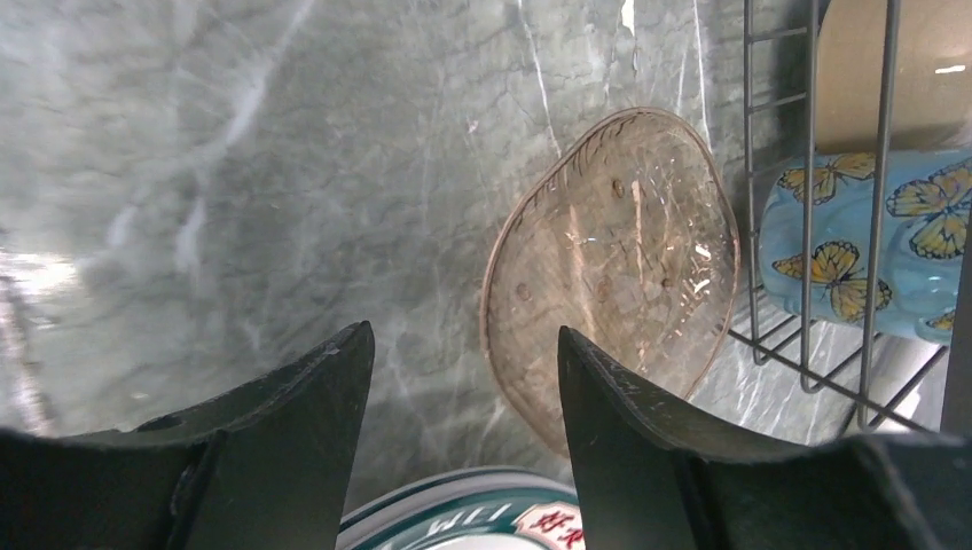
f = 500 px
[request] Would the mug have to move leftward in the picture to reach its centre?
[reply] yes
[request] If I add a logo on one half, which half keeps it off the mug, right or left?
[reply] left
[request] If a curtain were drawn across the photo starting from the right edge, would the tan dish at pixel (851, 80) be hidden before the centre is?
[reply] yes
